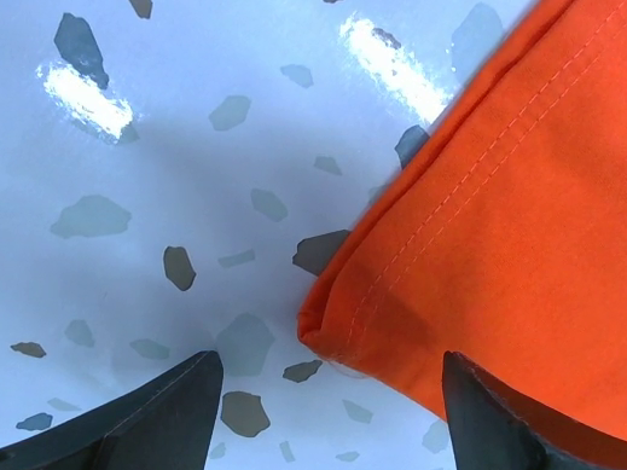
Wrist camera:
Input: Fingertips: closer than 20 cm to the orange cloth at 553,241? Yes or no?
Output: Yes.
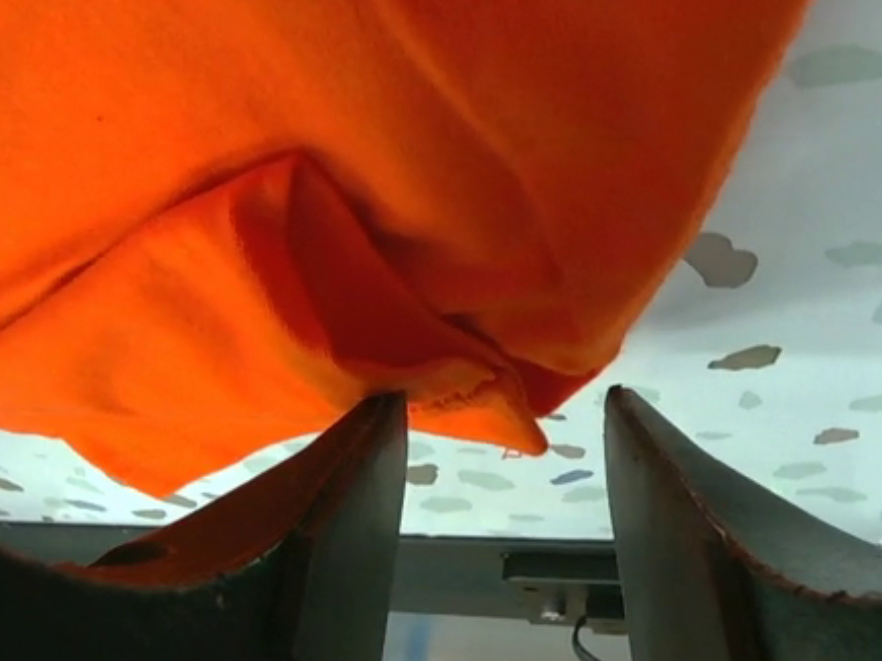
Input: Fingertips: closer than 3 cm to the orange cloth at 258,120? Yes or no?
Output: No.
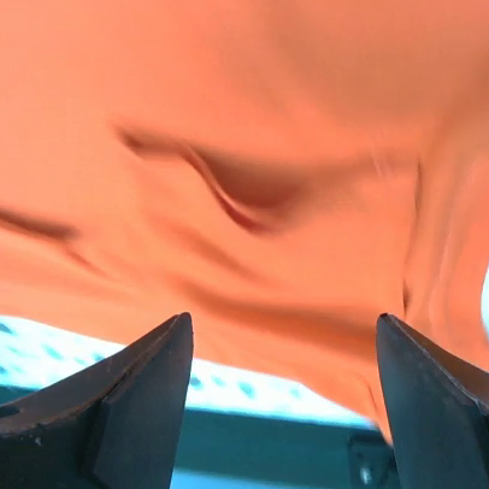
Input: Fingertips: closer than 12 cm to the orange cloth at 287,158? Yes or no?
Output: Yes.
